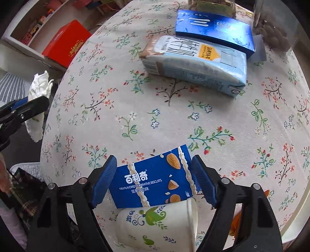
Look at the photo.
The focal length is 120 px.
<question>Camera-wise, the light blue milk carton @ (195, 64) or the point at (134, 32), which is closer?</question>
<answer>light blue milk carton @ (195, 64)</answer>
<question>For the log: distance between the point at (222, 89) and the light blue milk carton @ (195, 64), in cm? Just the number.</question>
<answer>4.0</answer>
<question>What's the camera depth reading for the point at (223, 44), in cm? Just the number.</question>
<answer>8.9</answer>
<question>How far is it from the point at (134, 32) over to the point at (168, 70), in cm? Just the number.</question>
<answer>13.1</answer>
<question>Which of the point at (80, 102) and the point at (168, 70) is the camera farther from?</question>
<answer>point at (80, 102)</answer>
